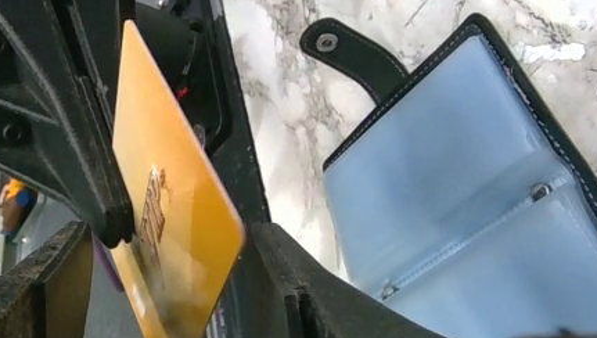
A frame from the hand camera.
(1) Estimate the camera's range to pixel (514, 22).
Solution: Roughly 9.4 inches from the viewpoint.
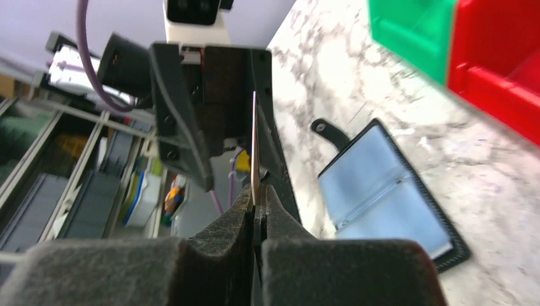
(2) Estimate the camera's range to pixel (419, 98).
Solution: Roughly 10.3 inches from the viewpoint.
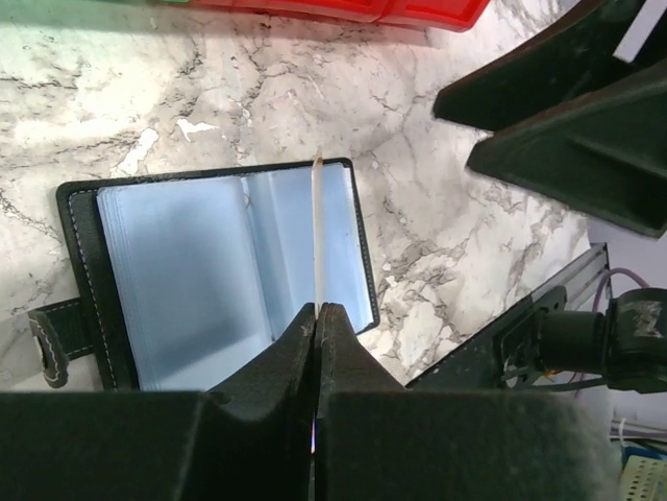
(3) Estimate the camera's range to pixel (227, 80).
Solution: Roughly 8.5 inches from the viewpoint.
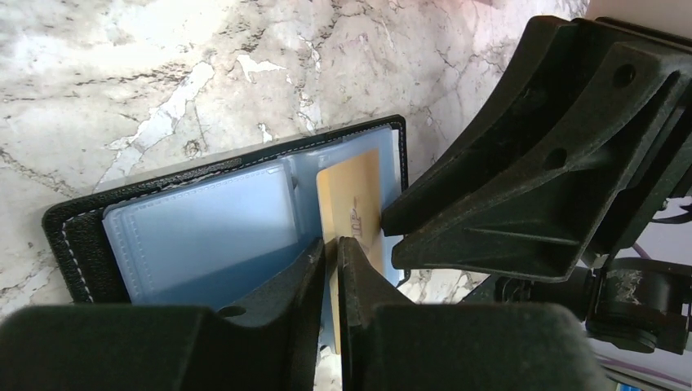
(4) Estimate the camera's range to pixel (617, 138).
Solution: Roughly 5.0 inches from the viewpoint.
